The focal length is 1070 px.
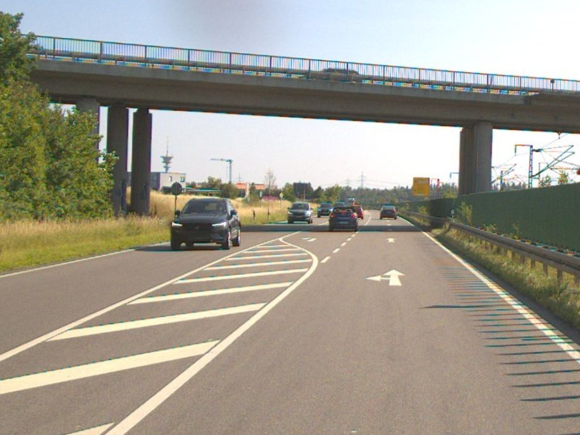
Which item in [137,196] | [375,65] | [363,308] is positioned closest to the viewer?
[363,308]

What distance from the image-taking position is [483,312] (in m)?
15.2

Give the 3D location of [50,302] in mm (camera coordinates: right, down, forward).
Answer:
(-3547, 1209, 16562)

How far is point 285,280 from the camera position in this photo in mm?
21489

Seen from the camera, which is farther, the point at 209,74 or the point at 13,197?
the point at 209,74

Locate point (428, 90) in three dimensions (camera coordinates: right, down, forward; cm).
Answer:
(833, -728, 6401)

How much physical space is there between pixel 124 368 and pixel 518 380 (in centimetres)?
363

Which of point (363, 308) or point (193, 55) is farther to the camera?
point (193, 55)

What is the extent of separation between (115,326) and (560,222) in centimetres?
1040

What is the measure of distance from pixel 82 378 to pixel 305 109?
55.8m

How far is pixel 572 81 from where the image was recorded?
6728cm

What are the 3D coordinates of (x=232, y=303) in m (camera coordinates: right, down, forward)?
(-0.86, 1.24, 16.62)

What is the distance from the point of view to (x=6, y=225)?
3781 cm

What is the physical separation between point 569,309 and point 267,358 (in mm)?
6027

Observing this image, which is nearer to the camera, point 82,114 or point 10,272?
point 10,272

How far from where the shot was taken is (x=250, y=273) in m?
23.5

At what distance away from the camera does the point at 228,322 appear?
13954 millimetres

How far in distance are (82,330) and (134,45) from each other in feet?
152

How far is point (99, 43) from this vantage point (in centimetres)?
5749

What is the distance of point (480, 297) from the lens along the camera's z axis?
58.5 feet

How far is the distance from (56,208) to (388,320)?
113 ft

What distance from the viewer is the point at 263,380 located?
9.35 m

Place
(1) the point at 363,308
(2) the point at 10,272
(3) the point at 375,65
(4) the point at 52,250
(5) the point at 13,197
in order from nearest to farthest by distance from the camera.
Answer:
1. (1) the point at 363,308
2. (2) the point at 10,272
3. (4) the point at 52,250
4. (5) the point at 13,197
5. (3) the point at 375,65
